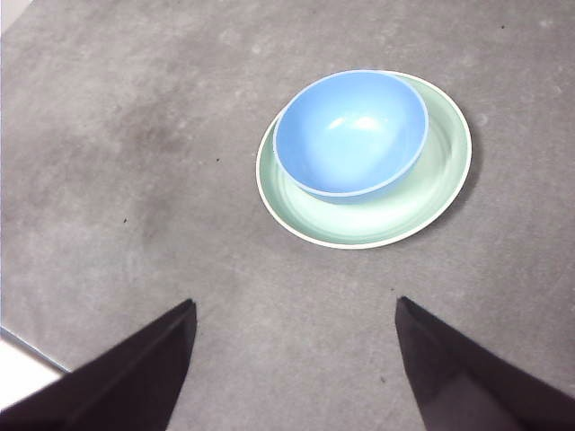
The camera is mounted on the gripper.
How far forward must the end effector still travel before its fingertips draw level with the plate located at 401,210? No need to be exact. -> 10 inches
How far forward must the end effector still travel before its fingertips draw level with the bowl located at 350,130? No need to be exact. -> 13 inches
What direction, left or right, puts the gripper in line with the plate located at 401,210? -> Right
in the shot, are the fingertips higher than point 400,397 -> Yes
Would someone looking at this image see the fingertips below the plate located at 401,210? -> Yes
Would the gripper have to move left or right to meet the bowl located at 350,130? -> Right
